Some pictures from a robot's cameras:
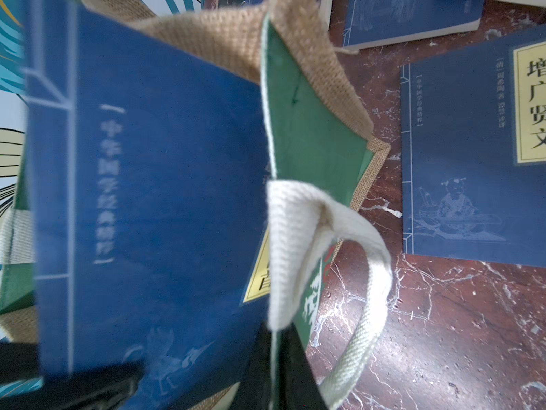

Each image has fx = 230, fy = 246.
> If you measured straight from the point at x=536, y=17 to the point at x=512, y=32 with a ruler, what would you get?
The distance is about 25 millimetres.
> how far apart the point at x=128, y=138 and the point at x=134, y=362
Around 97 millimetres, point to point.
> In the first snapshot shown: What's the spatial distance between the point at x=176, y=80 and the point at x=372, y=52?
Somewhere around 278 millimetres.
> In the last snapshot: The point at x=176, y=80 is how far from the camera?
About 68 millimetres from the camera.
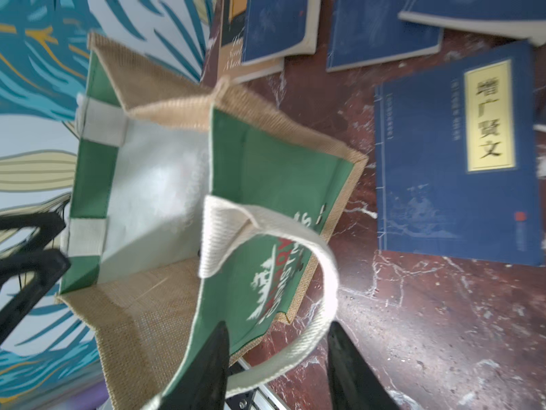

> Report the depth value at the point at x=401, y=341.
About 266 millimetres from the camera.
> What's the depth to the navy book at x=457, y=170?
226 millimetres or so.
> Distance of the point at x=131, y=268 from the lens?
Approximately 290 millimetres.
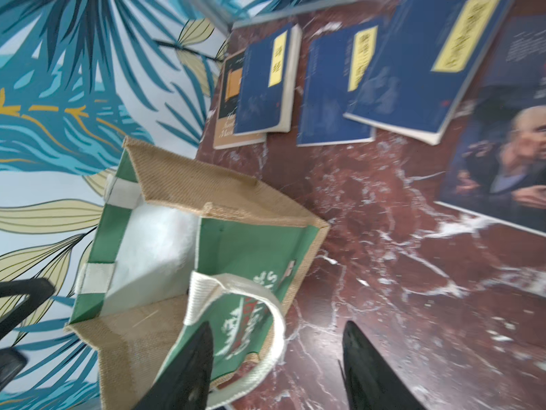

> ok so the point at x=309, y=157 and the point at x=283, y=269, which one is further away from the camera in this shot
The point at x=309, y=157 is further away.
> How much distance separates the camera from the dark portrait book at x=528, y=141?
It's 241 millimetres away.
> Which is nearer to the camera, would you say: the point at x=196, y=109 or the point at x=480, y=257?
The point at x=480, y=257 is closer to the camera.
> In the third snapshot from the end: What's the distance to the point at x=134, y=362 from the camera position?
108 millimetres or so.
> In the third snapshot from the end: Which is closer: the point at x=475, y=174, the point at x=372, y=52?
The point at x=475, y=174 is closer.
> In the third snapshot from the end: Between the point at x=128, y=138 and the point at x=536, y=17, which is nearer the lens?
It looks like the point at x=128, y=138 is nearer.
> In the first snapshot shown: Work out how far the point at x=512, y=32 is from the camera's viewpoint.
I'd say 195 millimetres.
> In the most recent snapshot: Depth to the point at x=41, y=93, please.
Roughly 408 millimetres.
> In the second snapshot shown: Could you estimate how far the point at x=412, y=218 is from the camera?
Depth: 251 millimetres.
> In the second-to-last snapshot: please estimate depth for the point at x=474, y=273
Maybe 228 millimetres.
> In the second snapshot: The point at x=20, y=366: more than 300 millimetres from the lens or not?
yes
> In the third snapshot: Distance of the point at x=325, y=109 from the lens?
The depth is 386 millimetres.
